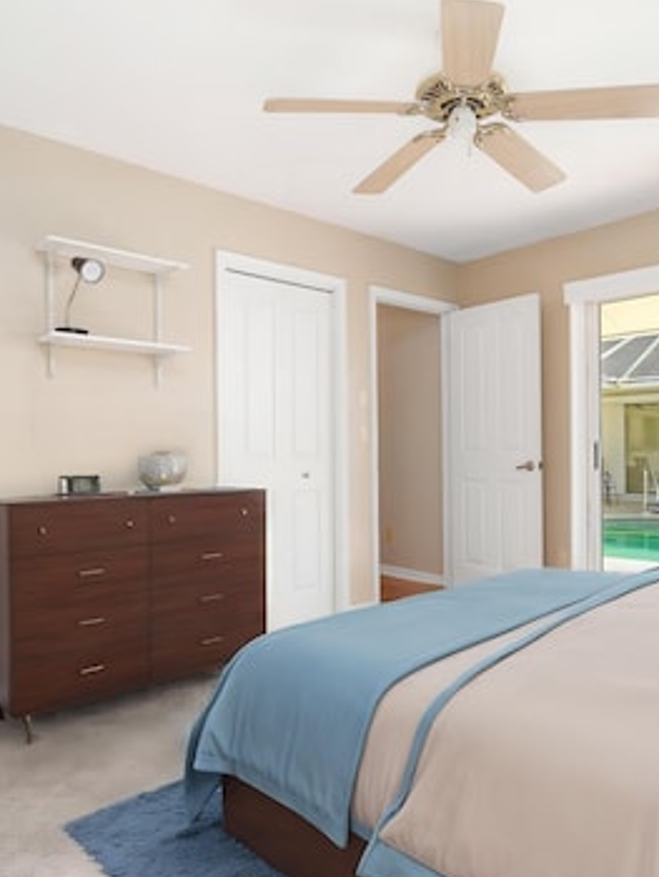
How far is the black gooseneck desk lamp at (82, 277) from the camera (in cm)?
318.6
